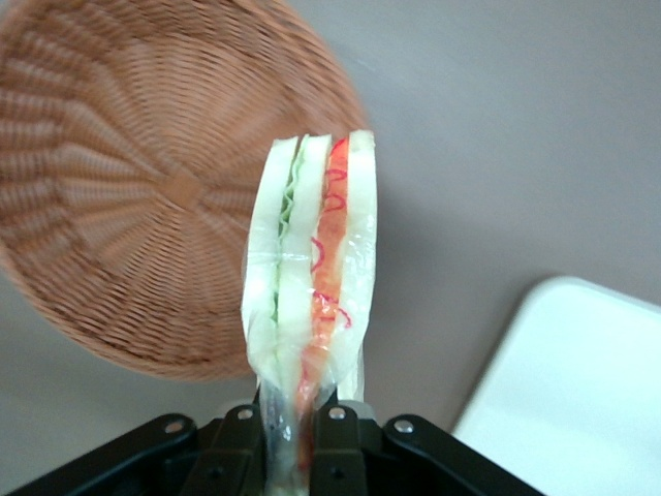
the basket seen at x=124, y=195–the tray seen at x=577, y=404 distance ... 431 mm
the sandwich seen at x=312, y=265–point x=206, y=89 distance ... 218 mm
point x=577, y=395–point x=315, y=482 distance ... 358 mm
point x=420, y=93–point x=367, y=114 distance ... 42 mm
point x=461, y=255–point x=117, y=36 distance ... 308 mm
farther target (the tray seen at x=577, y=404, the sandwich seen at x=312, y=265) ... the tray
